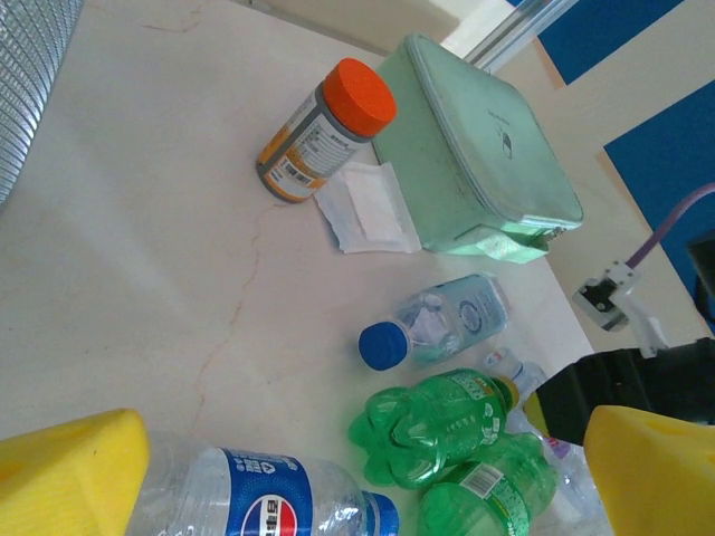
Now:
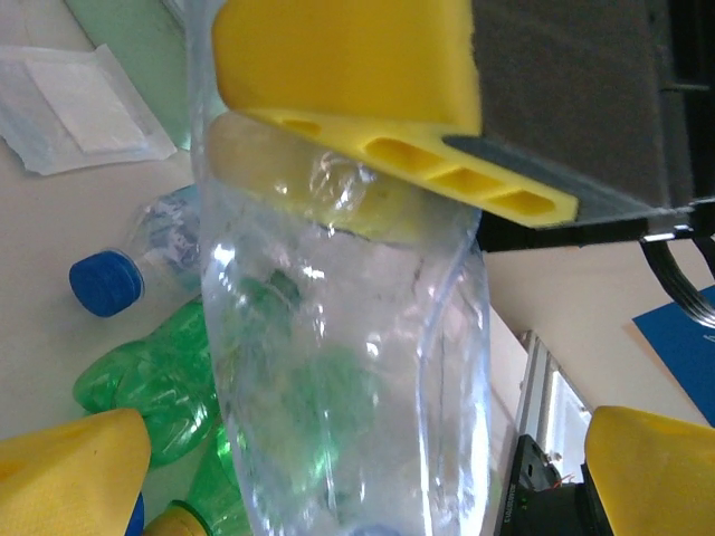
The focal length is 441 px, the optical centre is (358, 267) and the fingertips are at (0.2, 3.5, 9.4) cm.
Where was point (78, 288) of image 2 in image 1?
[367, 344]
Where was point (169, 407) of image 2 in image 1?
[420, 446]
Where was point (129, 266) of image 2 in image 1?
[404, 337]
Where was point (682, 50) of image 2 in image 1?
out of view
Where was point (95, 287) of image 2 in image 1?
[380, 347]
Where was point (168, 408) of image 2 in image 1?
[419, 446]
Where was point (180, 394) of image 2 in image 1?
[429, 440]
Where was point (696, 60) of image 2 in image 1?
out of view
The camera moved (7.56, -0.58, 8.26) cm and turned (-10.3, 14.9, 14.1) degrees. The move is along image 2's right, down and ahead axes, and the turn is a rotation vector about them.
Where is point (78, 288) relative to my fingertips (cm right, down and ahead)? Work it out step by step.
In image 1: (367, 344)
Lens distortion: small
Without the rotation = (367, 344) rotated by (10.3, -14.9, -14.1) degrees = (261, 275)
Shift in x = 261 - 78 = 183 px
Pixels from centre = 261 - 358 = -97 px
Depth = (focal length · move right - pixels from centre · move ahead) / shift = (441 · 7.56 - (-97) · 8.26) / 183 = (3333.96 - (-801.22)) / 183 = 4135.18 / 183 = 22.6 cm
Right of the camera ≈ -14.5 cm
Down from the camera ≈ 1.1 cm
From the fingertips = (right, down, depth) - fingertips = (-14.5, 1.1, 22.6) - (0.2, 3.5, 9.4) = (-14.7, -2.4, 13.2) cm
Between the fingers? no
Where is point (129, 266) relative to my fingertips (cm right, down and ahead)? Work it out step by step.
In image 1: (404, 337)
Lens distortion: small
Without the rotation = (404, 337) rotated by (10.3, -14.9, -14.1) degrees = (295, 259)
Shift in x = 295 - 129 = 166 px
Pixels from centre = 295 - 358 = -63 px
Depth = (focal length · move right - pixels from centre · move ahead) / shift = (441 · 7.56 - (-63) · 8.26) / 166 = (3333.96 - (-520.38)) / 166 = 3854.34 / 166 = 23.2 cm
Right of the camera ≈ -12.2 cm
Down from the camera ≈ -0.1 cm
From the fingertips = (right, down, depth) - fingertips = (-12.2, -0.1, 23.2) - (0.2, 3.5, 9.4) = (-12.4, -3.6, 13.8) cm
Between the fingers? no
